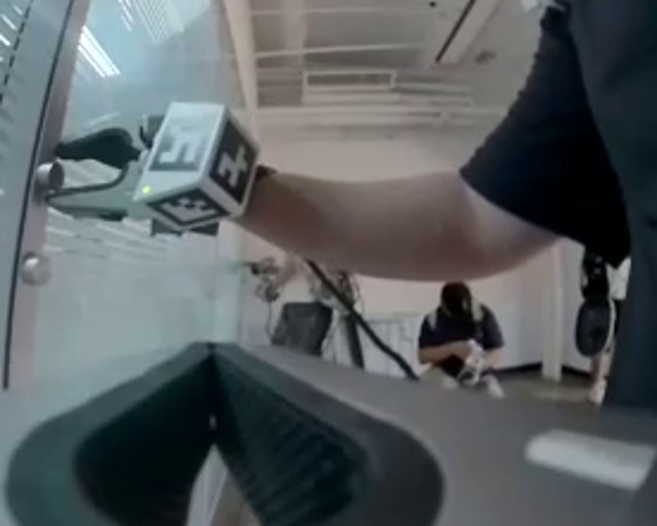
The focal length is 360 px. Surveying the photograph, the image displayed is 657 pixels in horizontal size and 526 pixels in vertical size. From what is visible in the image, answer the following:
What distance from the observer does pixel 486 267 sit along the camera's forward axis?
0.393 metres

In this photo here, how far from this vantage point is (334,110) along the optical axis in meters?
3.517

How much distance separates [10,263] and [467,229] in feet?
1.438

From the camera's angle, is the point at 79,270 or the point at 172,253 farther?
the point at 172,253

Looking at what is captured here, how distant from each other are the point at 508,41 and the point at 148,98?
11.858 ft

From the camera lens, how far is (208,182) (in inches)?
8.83

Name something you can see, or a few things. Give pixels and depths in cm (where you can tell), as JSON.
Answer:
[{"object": "person", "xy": [455, 324]}, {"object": "knob", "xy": [48, 177], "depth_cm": 26.6}]

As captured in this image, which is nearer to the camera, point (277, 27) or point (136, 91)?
point (136, 91)

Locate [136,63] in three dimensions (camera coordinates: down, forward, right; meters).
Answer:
(-0.352, 0.504, -0.322)

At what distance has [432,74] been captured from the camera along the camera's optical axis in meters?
3.664

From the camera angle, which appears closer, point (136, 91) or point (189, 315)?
point (136, 91)

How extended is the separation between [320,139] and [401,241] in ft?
12.408

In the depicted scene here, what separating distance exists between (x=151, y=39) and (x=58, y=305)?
560 millimetres

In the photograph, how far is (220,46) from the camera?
1.403m

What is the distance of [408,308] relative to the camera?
3606mm

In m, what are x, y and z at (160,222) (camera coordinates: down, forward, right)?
(-0.029, 0.265, -0.131)

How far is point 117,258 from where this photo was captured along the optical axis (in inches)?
19.21

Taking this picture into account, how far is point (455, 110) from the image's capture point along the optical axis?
3.610 m
